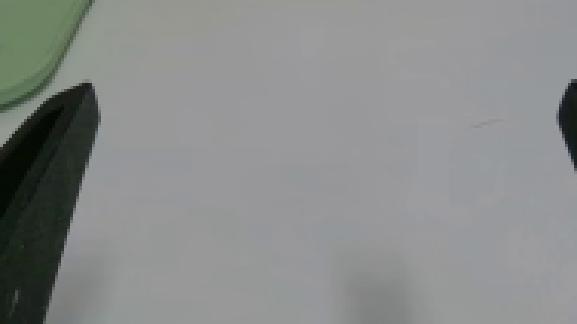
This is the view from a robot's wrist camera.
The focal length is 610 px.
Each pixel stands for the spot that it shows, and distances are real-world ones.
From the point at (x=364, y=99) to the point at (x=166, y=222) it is 10.9 cm.
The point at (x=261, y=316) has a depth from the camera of 19.8 cm.
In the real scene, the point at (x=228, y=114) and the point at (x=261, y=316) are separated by 9.8 cm, point to point.
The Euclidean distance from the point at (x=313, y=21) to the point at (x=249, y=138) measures 9.5 cm.
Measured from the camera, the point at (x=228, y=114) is 26.4 cm away.
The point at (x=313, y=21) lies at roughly 31.8 cm from the camera.
